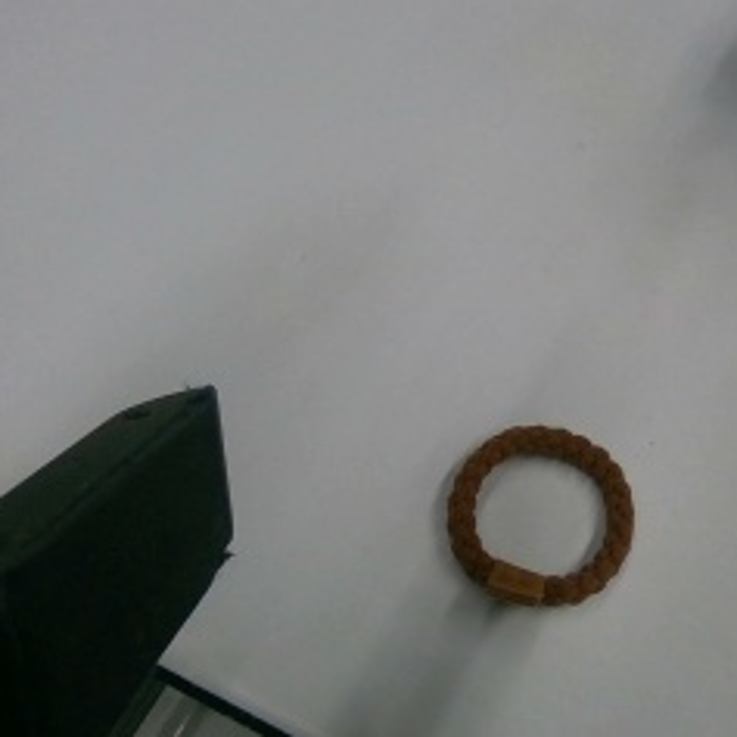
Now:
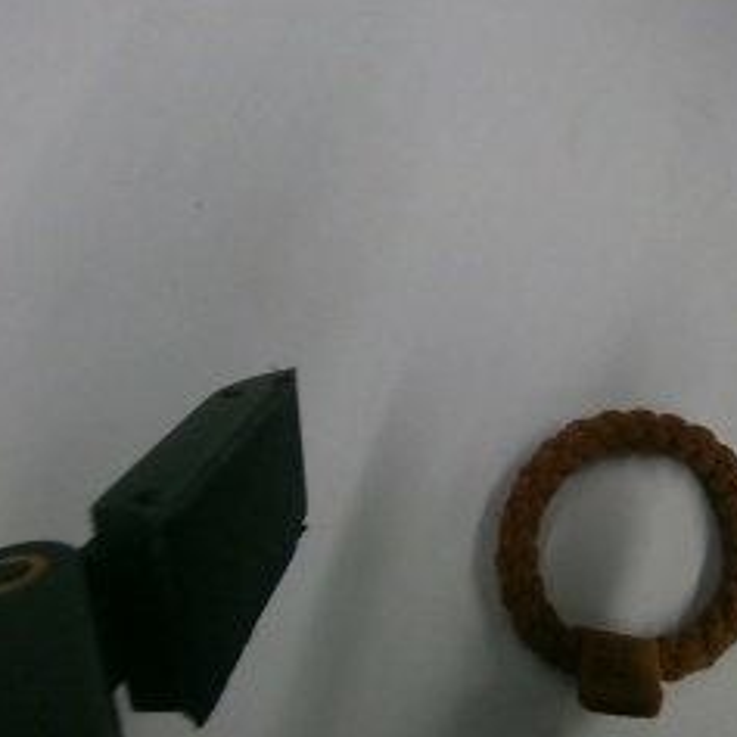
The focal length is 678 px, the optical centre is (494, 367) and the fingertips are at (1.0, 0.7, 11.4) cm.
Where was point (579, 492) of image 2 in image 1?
[506, 476]
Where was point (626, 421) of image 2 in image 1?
[543, 434]
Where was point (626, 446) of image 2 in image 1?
[540, 450]
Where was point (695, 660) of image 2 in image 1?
[568, 591]
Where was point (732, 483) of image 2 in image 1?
[614, 486]
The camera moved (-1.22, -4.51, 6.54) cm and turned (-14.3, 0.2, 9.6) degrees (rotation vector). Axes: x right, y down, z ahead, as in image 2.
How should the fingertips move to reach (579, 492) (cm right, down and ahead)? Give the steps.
In image 1: (506, 476)
Lens distortion: small
Corrected for the turn = (506, 476) rotated by (14.3, -0.2, -9.6) degrees = (507, 303)
Disparity in y = 303 − 492 = -189 px
Pixels from centre = 303 − 367 = -64 px
Depth = (focal length × move down − pixels from centre × move ahead) / disparity = (678 × (-4.51) − (-64) × 6.54) / (-189) = (-3057.78 − (-418.56)) / (-189) = -2639.22 / (-189) = 14.0 cm
Right of the camera = (x − centre x) × depth / focal length = (579 − 494) × 14.0 / 678 = 1.8 cm
Down from the camera = (y − centre y) × depth / focal length = (492 − 367) × 14.0 / 678 = 2.6 cm
Offset = (right, down, depth) − fingertips = (1.8, 2.6, 14.0) − (1.0, 0.7, 11.4) = (0.8, 1.9, 2.6) cm
Is that point where the fingertips would close? no
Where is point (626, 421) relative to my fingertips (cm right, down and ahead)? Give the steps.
In image 1: (543, 434)
Lens distortion: small
Corrected for the turn = (543, 434) rotated by (14.3, -0.2, -9.6) degrees = (537, 256)
Disparity in y = 256 − 421 = -165 px
Pixels from centre = 256 − 367 = -111 px
Depth = (focal length × move down − pixels from centre × move ahead) / disparity = (678 × (-4.51) − (-111) × 6.54) / (-165) = (-3057.78 − (-725.94)) / (-165) = -2331.84 / (-165) = 14.1 cm
Right of the camera = (x − centre x) × depth / focal length = (626 − 494) × 14.1 / 678 = 2.7 cm
Down from the camera = (y − centre y) × depth / focal length = (421 − 367) × 14.1 / 678 = 1.1 cm
Offset = (right, down, depth) − fingertips = (2.7, 1.1, 14.1) − (1.0, 0.7, 11.4) = (1.7, 0.4, 2.7) cm
Is that point where the fingertips would close? no
